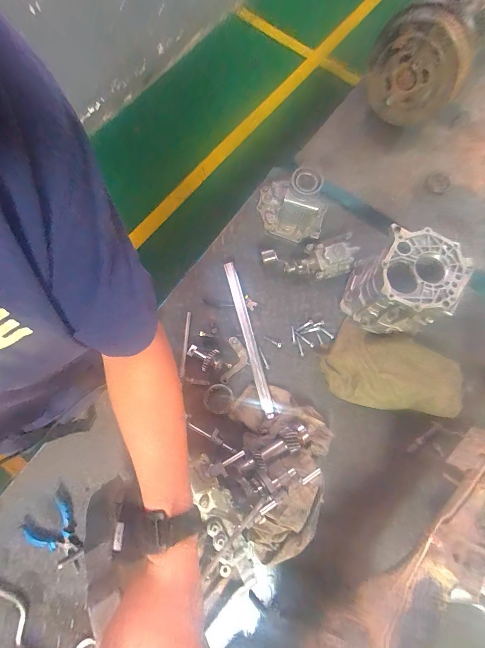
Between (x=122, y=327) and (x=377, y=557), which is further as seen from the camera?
(x=377, y=557)

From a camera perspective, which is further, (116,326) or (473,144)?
(473,144)

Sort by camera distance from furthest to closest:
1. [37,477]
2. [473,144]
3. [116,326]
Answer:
1. [473,144]
2. [37,477]
3. [116,326]

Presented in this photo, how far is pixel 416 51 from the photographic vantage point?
0.61m

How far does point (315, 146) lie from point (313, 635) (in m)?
1.13

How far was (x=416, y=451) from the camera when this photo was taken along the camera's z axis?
0.64 metres

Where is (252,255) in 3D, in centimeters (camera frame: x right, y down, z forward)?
(2.8, -18.5, 76.6)

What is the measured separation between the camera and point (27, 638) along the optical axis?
0.56 m

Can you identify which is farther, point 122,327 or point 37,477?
point 37,477

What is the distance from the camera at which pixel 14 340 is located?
235 millimetres

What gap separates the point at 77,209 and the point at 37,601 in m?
0.82

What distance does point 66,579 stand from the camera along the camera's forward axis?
1.954 ft

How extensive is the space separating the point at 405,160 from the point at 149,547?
39.15 inches

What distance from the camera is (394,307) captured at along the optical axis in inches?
23.98

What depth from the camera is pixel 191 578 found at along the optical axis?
27.9cm

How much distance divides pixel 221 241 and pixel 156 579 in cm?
70.1

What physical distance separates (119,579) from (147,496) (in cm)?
15.1

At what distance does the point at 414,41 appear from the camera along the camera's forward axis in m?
0.60

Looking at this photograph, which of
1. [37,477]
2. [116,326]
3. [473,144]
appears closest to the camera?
[116,326]

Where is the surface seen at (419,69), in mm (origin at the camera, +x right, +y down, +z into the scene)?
(410, -591, 659)

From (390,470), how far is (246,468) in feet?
1.09

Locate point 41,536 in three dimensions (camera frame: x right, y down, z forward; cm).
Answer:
(-42.7, 44.9, 60.3)

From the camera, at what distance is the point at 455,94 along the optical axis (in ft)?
2.34
